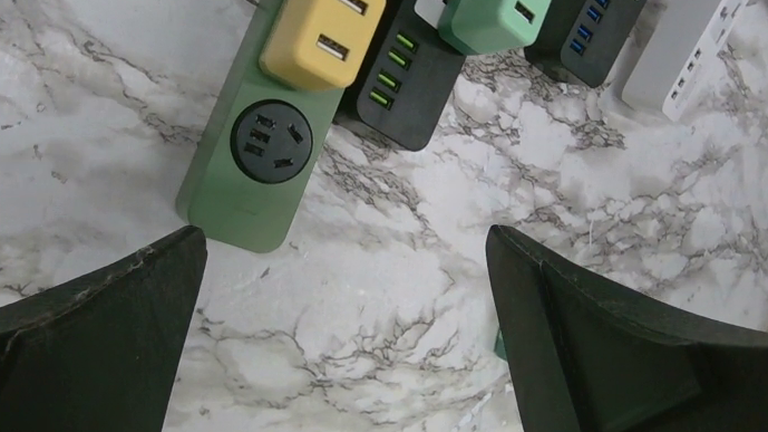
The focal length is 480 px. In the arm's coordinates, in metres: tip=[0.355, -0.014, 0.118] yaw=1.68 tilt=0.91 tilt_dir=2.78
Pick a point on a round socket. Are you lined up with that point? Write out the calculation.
Round socket: pixel (273, 140)
Where the gripper would land, going straight down: (268, 205)
Error right in the picture ≈ 0.002 m
Error up in the picture ≈ 0.029 m
Picture right, in the arm's axes = (cos(yaw), sin(yaw)) = (cos(1.68), sin(1.68)) = (-0.109, 0.994)
Picture up, in the arm's axes = (-sin(yaw), cos(yaw)) = (-0.994, -0.109)
Move = error right · picture right + error up · picture up = 0.002 · (-0.109, 0.994) + 0.029 · (-0.994, -0.109) = (-0.029, -0.001) m
Target = tip + move = (0.355, -0.014) + (-0.029, -0.001) = (0.326, -0.015) m
Distance to move = √((-0.029)² + (-0.001)²) = 0.029 m
Lined up (within 0.02 m)? 0.029 ≥ 0.02, so no
